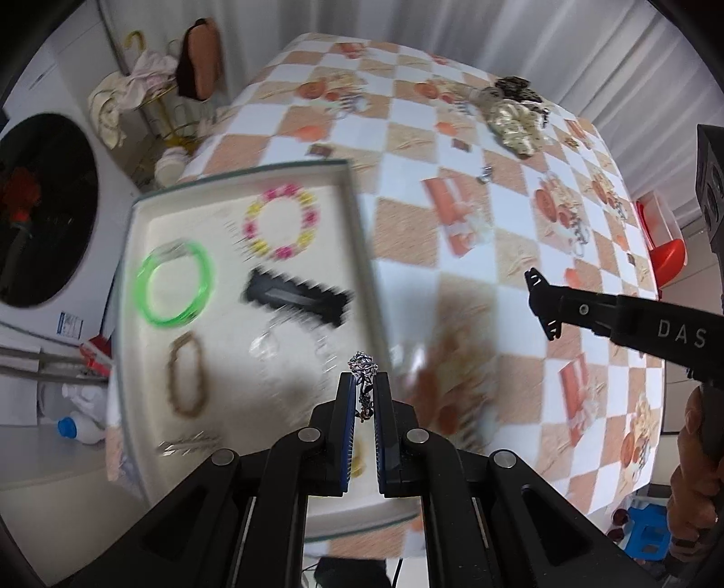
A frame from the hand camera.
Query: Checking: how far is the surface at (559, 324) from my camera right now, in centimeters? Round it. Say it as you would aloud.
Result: Thirteen centimetres.
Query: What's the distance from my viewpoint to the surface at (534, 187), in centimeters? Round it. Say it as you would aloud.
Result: Thirty centimetres.
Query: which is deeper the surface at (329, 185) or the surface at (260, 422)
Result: The surface at (329, 185).
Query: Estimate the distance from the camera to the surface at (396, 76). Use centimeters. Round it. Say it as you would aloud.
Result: Thirty-three centimetres.
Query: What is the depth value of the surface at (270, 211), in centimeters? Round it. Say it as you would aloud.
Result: Twenty-three centimetres.
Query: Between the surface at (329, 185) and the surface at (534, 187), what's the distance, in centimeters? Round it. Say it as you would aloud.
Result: Twenty-seven centimetres.
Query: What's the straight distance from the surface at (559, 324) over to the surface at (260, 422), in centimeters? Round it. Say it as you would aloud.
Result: Twenty-one centimetres.
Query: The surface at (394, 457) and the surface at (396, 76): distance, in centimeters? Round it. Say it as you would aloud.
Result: Forty-eight centimetres.
